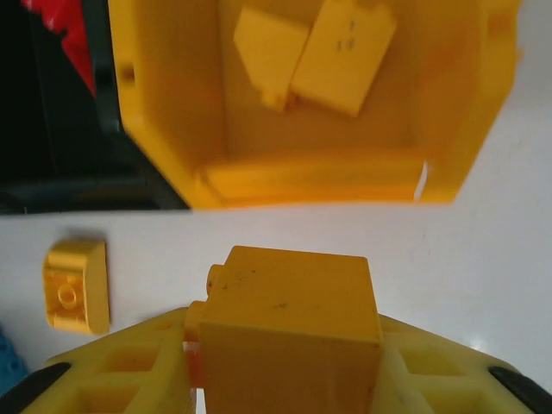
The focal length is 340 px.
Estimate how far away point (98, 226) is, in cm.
22.1
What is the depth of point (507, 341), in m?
0.18
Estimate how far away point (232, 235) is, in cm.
20.1
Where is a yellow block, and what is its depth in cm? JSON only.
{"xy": [271, 42], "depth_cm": 14.7}
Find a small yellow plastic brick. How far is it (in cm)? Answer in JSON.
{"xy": [351, 34], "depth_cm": 13.8}
